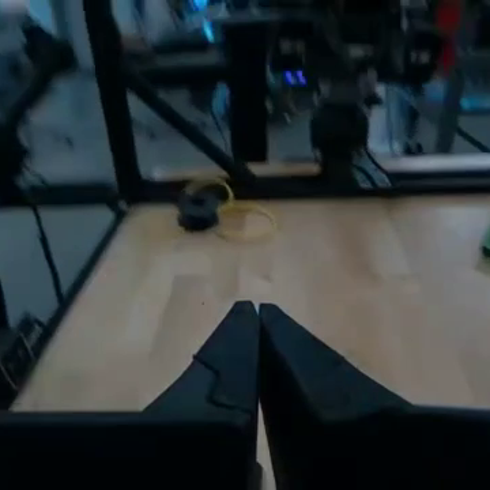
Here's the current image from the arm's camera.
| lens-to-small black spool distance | 0.703 meters |
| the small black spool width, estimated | 0.058 meters |
